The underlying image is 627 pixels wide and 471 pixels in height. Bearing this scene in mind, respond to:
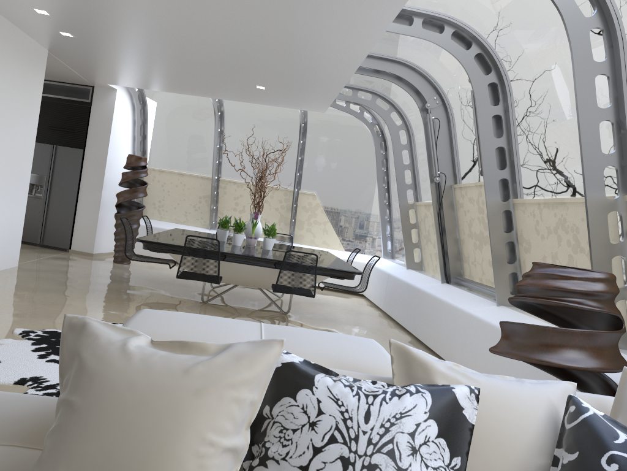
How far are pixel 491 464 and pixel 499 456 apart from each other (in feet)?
0.10

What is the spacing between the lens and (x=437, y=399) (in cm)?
134

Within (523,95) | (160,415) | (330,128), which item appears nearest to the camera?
(160,415)

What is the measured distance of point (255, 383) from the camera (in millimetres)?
1290

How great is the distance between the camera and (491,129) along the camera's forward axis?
5.03 metres

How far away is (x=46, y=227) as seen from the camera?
9.48 m

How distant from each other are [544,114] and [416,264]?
13.2ft

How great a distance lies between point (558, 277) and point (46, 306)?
15.3 ft

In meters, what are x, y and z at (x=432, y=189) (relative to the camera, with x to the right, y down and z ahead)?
(1.44, -0.55, 6.59)

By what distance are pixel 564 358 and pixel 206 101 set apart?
842 cm

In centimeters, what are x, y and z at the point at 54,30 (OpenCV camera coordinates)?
(-295, -232, 618)

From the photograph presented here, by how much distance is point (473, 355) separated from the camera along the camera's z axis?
16.1 ft

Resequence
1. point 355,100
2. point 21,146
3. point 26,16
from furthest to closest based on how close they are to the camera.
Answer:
point 355,100 > point 21,146 > point 26,16

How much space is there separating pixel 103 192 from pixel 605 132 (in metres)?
7.98

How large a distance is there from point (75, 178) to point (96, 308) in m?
4.58

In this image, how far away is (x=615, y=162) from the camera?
355cm

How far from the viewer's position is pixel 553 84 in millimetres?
4277

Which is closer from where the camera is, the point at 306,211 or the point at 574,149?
the point at 574,149

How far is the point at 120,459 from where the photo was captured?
3.70ft

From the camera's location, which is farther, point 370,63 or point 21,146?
point 21,146

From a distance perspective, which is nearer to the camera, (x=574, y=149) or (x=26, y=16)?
(x=574, y=149)

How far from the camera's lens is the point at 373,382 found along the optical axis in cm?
143

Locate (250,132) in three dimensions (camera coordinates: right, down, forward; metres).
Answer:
(-1.16, -1.90, 9.98)
